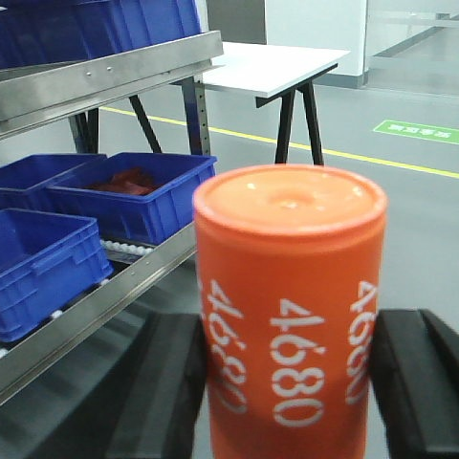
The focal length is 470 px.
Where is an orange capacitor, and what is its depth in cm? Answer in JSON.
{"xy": [289, 316], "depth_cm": 9.4}
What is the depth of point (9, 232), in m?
1.355
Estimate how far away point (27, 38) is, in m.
1.133
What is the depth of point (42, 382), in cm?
142.6
